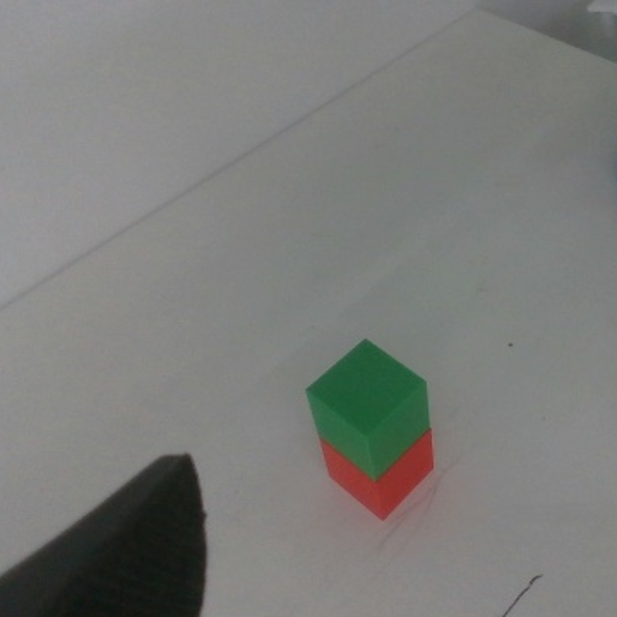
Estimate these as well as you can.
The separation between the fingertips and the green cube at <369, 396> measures 0.328 m.
